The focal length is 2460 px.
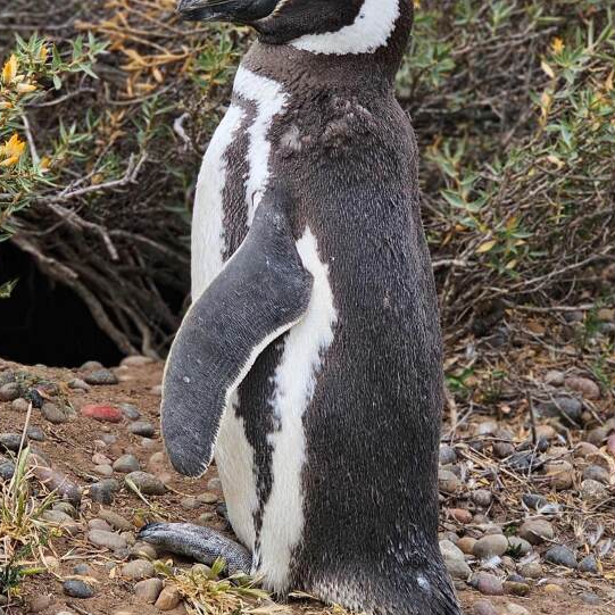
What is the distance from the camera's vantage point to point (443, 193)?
7.68 metres

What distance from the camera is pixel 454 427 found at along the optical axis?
733 centimetres

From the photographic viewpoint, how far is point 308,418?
16.7 ft

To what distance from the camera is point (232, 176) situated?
5.27 m

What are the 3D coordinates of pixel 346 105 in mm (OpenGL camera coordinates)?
(82, 429, -5204)

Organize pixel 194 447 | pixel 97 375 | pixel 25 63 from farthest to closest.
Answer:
pixel 97 375
pixel 25 63
pixel 194 447

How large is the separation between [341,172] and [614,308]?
361cm

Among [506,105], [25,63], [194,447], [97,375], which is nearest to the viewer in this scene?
[194,447]

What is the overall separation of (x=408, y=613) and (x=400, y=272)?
2.38ft

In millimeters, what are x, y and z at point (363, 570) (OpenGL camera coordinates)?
(118, -557, -5215)

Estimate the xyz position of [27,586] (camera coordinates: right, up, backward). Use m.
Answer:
(-0.54, -0.54, -4.78)

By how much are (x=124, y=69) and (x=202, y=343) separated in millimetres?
3713

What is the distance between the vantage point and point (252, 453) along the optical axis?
5.24 meters

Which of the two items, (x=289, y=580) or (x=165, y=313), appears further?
(x=165, y=313)

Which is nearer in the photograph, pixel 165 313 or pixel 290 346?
pixel 290 346

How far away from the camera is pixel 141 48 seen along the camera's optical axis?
9018mm

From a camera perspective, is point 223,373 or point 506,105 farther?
point 506,105

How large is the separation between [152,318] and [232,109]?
162 inches

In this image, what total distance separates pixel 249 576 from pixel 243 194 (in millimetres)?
824

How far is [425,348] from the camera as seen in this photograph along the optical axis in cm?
525

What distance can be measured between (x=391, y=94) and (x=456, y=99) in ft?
12.3

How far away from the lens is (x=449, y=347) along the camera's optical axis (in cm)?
832

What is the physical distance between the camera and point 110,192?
28.8 feet
